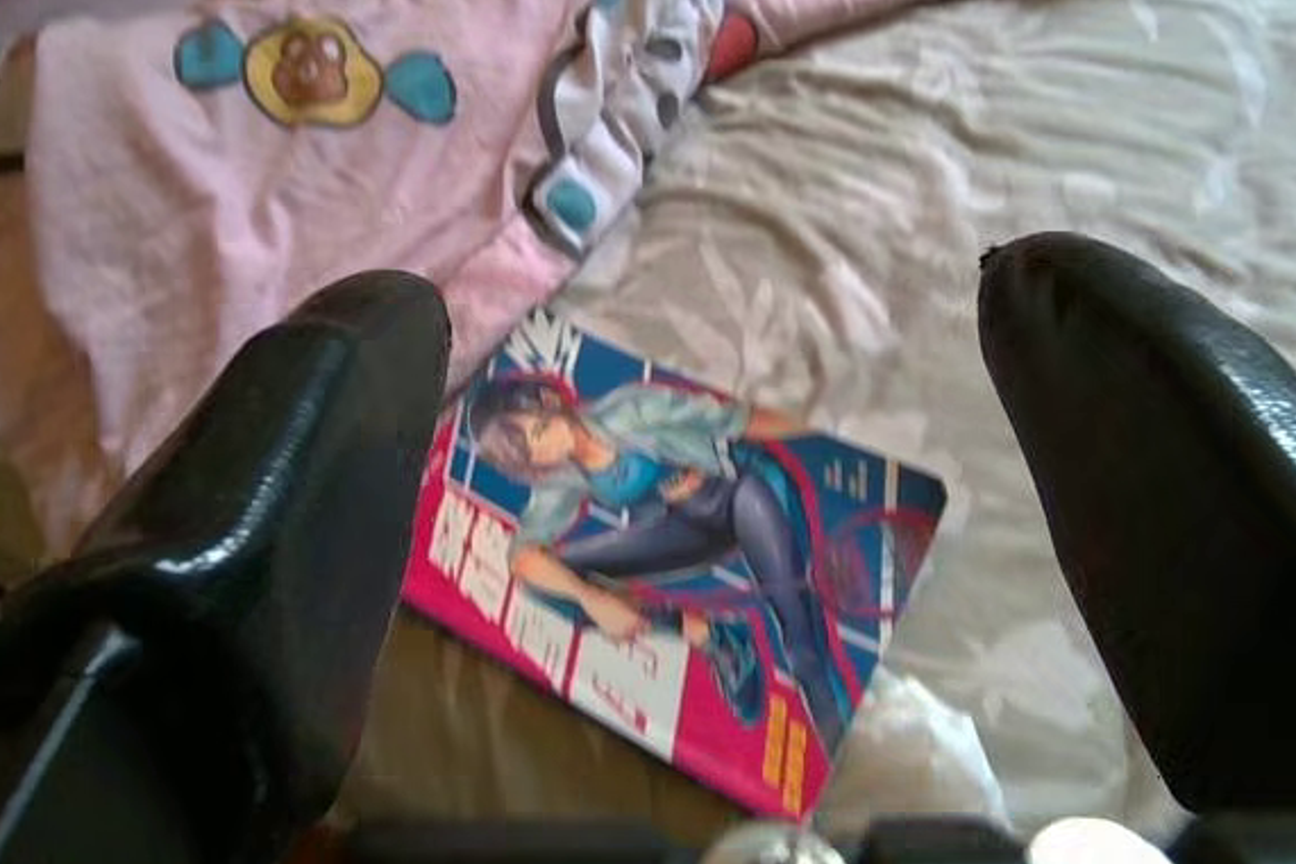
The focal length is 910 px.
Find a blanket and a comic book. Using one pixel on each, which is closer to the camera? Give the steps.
Blanket: at (436, 82), depth ≈ 52.2 cm
Comic book: at (688, 563), depth ≈ 38.3 cm
Comparison: 38.3 < 52.2
Closer to the camera: comic book
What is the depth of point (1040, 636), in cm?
36.6
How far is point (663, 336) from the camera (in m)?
0.466
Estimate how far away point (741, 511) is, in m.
0.394
